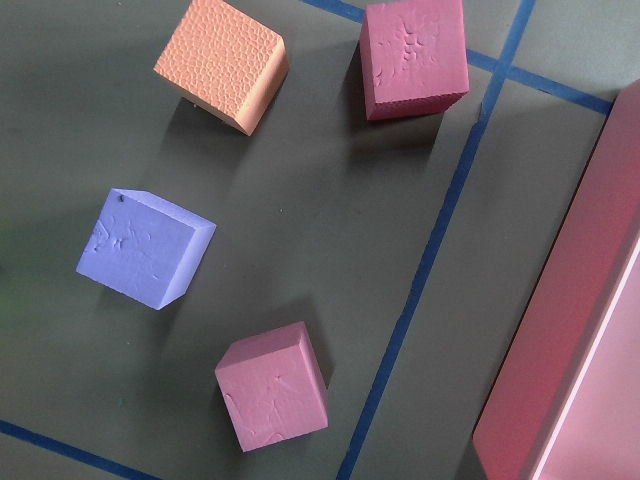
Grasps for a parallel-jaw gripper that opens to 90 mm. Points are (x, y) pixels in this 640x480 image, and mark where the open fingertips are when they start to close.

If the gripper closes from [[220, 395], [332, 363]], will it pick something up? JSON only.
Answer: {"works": true}

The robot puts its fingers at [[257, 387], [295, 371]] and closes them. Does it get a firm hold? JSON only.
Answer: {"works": false, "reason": "too_narrow"}

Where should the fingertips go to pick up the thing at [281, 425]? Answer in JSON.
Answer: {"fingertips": [[219, 398], [334, 362]]}

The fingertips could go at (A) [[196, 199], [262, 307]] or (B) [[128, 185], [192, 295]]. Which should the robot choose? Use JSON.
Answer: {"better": "B", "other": "slips"}

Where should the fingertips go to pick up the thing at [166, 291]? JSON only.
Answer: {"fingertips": [[124, 298], [181, 193]]}

